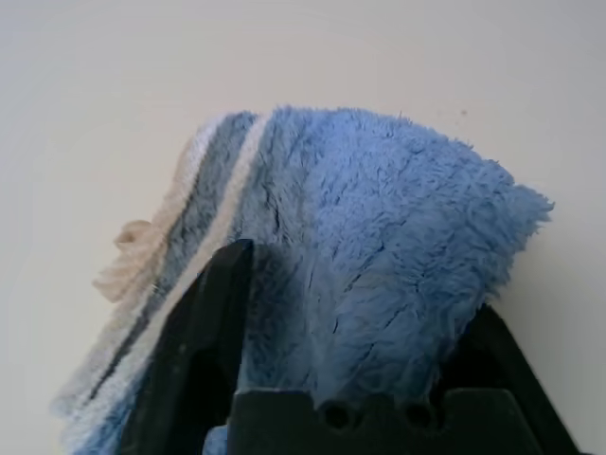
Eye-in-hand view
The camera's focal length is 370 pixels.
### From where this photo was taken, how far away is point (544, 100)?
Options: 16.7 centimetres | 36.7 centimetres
16.7 centimetres

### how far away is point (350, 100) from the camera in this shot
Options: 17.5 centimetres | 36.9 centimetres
17.5 centimetres

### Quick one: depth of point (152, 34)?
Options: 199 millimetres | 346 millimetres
199 millimetres

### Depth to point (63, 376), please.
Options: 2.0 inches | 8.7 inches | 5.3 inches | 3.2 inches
5.3 inches

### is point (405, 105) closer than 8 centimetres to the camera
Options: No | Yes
No

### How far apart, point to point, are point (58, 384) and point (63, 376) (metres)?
0.003 metres

